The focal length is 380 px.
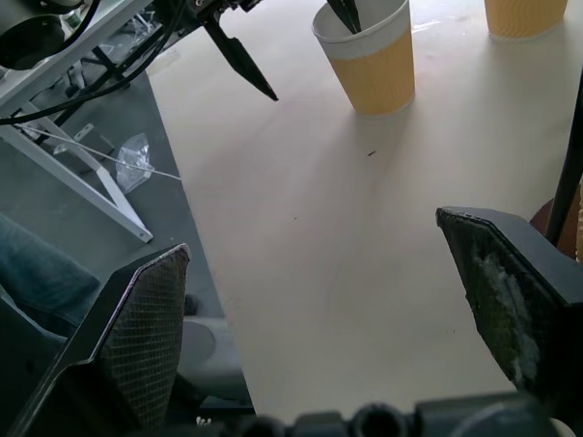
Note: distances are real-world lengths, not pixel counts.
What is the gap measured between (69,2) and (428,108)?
29.4 cm

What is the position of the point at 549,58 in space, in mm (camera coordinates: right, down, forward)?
(206, -128, 307)

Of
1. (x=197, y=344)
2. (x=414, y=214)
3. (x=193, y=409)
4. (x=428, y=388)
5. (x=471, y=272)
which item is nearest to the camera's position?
(x=471, y=272)

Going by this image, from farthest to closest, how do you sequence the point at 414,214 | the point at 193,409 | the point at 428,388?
the point at 193,409 → the point at 414,214 → the point at 428,388

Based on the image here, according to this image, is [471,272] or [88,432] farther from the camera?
[471,272]

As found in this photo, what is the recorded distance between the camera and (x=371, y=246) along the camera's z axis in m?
0.262

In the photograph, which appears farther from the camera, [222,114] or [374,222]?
[222,114]

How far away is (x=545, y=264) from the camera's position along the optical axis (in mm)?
65

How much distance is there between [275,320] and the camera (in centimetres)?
25.4

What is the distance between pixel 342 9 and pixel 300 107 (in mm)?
118

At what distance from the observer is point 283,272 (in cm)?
27.5

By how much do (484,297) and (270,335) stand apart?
18.6cm

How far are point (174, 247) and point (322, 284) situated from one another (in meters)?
0.173

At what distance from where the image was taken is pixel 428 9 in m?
0.410

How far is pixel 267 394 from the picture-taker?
0.744 ft

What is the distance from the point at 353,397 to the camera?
0.685 feet

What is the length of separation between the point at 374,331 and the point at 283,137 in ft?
0.690

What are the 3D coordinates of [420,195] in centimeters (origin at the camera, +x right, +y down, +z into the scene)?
(9.1, -1.6, 27.3)

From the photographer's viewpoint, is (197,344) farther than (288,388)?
Yes

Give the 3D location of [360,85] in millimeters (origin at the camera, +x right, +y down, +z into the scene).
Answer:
(56, -108, 309)

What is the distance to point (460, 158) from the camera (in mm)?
280

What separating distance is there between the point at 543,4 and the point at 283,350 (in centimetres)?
32.2

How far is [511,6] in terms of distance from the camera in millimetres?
302
